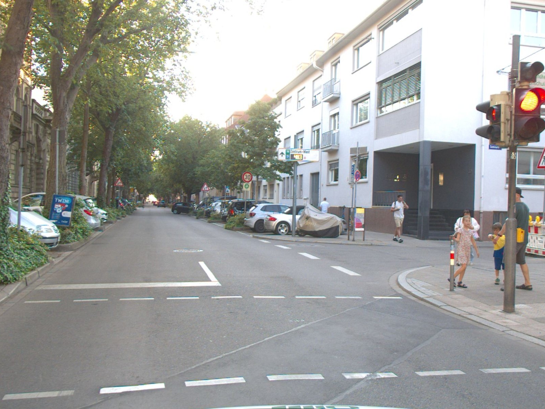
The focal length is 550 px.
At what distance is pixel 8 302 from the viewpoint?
8.38 metres

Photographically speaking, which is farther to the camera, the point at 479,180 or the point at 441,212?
the point at 441,212

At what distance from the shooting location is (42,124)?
43.4 m

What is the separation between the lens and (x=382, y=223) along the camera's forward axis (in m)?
27.3

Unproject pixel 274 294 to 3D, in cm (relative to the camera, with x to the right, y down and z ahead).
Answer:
(3, 140, 899)

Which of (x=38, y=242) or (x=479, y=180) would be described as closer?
(x=38, y=242)

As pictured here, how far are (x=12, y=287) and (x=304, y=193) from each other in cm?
3334

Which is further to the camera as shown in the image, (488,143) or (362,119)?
(362,119)

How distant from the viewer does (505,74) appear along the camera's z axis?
24.0m

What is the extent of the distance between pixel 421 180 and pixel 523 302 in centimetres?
1511

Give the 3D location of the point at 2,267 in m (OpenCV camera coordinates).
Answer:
(-4.45, 0.99, 9.20)

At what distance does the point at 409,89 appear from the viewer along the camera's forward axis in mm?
25289

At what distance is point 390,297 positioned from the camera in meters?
9.21

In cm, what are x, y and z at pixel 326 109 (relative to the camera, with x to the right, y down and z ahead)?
(359, -602, 3653)

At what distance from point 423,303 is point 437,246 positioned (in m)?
12.6

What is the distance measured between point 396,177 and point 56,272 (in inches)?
811

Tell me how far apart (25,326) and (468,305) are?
20.7 ft

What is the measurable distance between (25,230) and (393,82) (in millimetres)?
19668

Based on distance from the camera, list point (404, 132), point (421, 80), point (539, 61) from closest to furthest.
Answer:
1. point (539, 61)
2. point (421, 80)
3. point (404, 132)

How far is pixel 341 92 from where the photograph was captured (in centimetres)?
3381

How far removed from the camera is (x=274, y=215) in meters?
25.5

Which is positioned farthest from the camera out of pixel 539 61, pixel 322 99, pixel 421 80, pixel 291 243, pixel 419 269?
pixel 322 99

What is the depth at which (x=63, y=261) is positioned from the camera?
13.4 m
